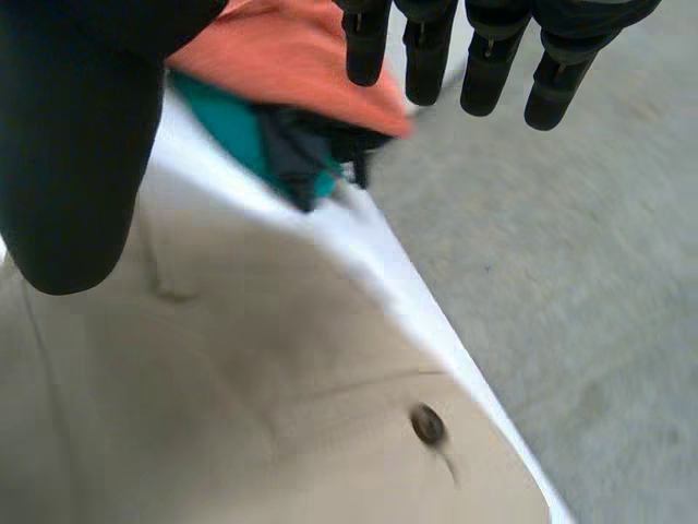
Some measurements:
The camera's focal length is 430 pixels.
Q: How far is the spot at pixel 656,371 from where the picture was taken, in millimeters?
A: It's about 516 mm away.
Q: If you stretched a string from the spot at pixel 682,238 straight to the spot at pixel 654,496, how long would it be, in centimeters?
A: ~31.0 cm
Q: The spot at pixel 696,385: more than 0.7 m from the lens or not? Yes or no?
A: No
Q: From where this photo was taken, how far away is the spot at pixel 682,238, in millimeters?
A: I'd estimate 540 mm.
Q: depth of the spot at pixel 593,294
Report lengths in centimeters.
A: I'd estimate 58.2 cm.
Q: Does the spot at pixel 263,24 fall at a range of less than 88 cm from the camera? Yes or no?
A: Yes
